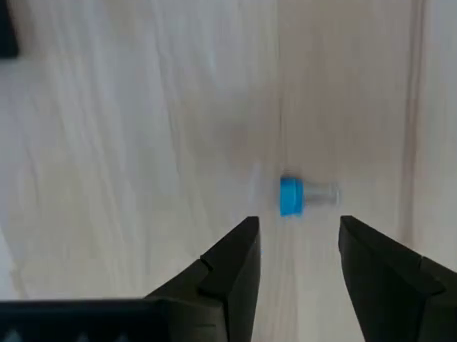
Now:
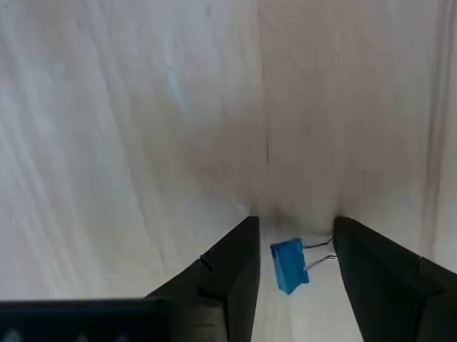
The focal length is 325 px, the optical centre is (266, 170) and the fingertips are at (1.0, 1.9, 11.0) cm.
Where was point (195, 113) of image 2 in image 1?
[227, 96]
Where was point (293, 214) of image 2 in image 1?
[300, 172]
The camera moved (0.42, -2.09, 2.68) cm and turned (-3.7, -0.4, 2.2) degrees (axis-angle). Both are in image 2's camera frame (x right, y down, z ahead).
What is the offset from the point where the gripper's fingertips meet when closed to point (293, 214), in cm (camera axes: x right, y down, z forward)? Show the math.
Match in image 1: (300, 172)
Lens distortion: small
Corrected for the turn = (300, 172) rotated by (3.7, 0.4, -2.2) degrees = (302, 150)
Shift in y = 150 − 214 = -64 px
Pixels from centre = 150 − 170 = -20 px
Depth = (focal length × move down − pixels from centre × move ahead) / shift = (325 × (-2.09) − (-20) × 2.68) / (-64) = (-679.25 − (-53.6)) / (-64) = -625.65 / (-64) = 9.8 cm
Right of the camera = (x − centre x) × depth / focal length = (293 − 266) × 9.8 / 325 = 0.8 cm
Down from the camera = (y − centre y) × depth / focal length = (214 − 170) × 9.8 / 325 = 1.3 cm
From the fingertips = (right, down, depth) − fingertips = (0.8, 1.3, 9.8) − (1.0, 1.9, 11.0) = (-0.2, -0.6, -1.2) cm
Between the fingers? yes
